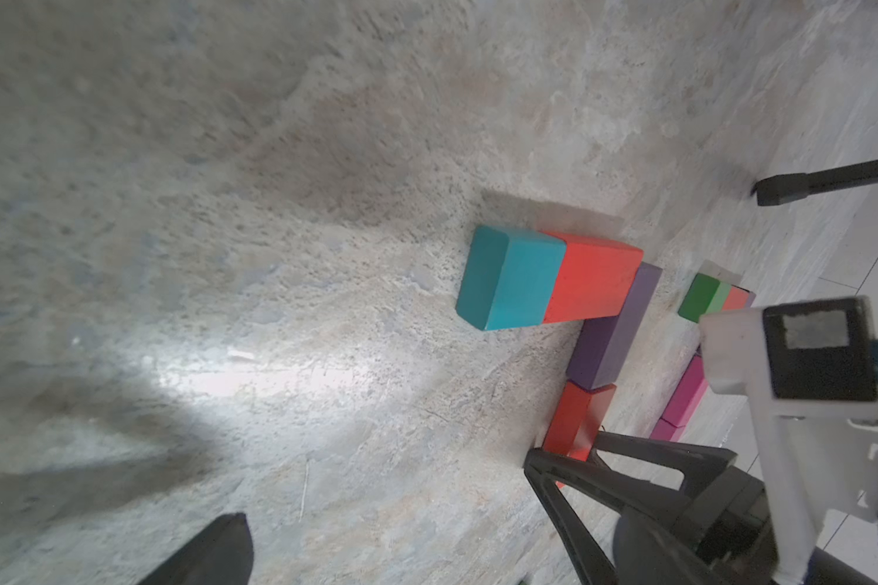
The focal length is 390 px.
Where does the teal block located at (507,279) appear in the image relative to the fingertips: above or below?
The teal block located at (507,279) appears above the fingertips in the image.

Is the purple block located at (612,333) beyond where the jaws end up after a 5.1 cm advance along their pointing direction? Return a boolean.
true

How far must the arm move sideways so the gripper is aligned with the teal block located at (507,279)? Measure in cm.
To line the gripper up with the teal block located at (507,279), it needs to move 2.2 cm to the right.

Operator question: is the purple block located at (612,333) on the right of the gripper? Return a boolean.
true

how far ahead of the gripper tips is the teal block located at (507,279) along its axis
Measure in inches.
The forward distance from the fingertips along the approach axis to the teal block located at (507,279) is 1.9 in.

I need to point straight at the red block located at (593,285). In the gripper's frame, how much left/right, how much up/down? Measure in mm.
To line the gripper up with the red block located at (593,285) in its own frame, it should move 62 mm to the right and 26 mm up.

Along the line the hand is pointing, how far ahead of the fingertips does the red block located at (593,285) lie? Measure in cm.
Along the tool axis, the red block located at (593,285) sits beyond the tool tip by 7.8 cm.

